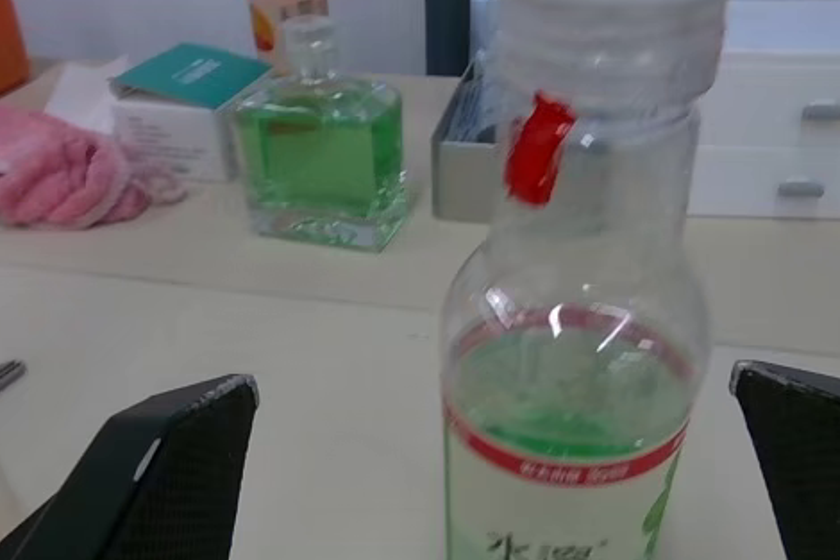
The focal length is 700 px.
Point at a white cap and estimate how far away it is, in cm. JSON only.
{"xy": [604, 27], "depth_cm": 10.7}
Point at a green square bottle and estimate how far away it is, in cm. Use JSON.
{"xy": [319, 129], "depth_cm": 40.6}
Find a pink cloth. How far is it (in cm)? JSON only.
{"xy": [18, 165], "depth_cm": 47.4}
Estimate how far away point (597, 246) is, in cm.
13.5
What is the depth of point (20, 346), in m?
0.367
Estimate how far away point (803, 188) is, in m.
0.432
